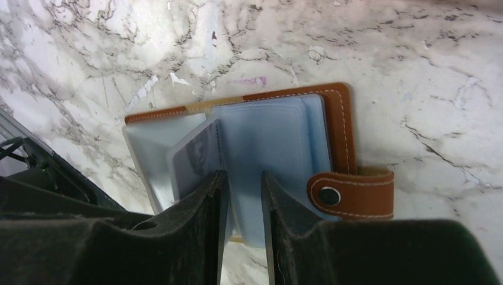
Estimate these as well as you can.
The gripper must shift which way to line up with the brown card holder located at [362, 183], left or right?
Right

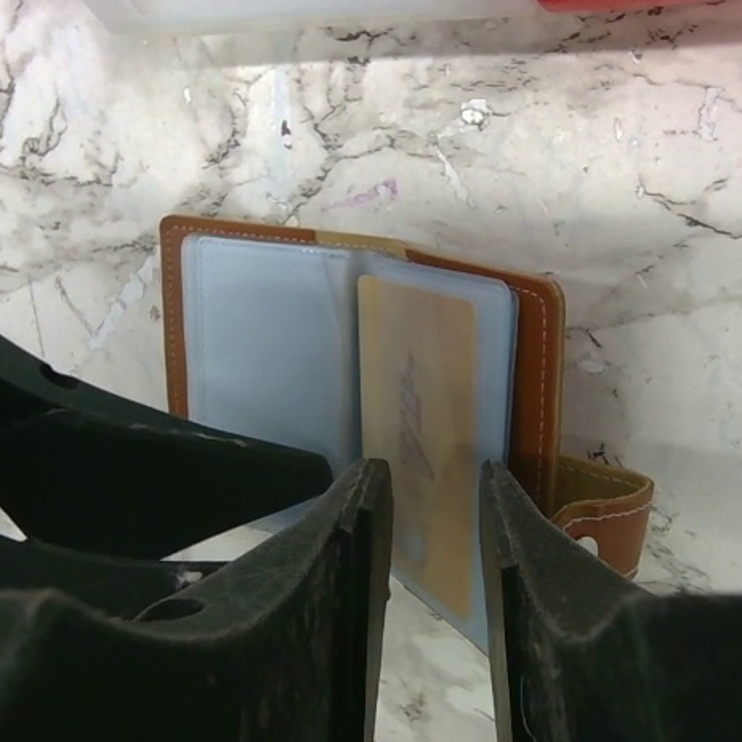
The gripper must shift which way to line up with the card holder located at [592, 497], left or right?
Right

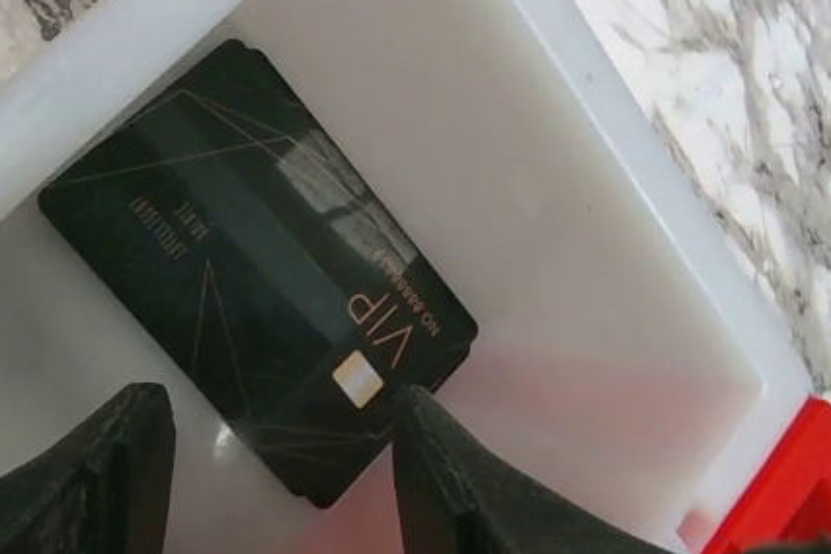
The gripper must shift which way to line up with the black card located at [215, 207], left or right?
Left

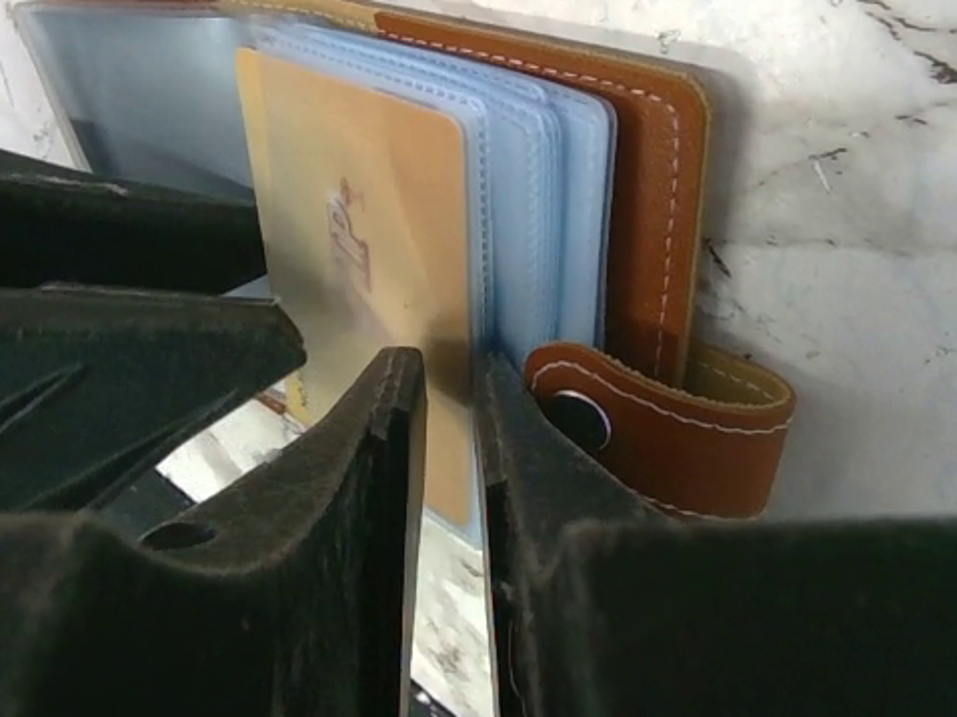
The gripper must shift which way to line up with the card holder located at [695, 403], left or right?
Right

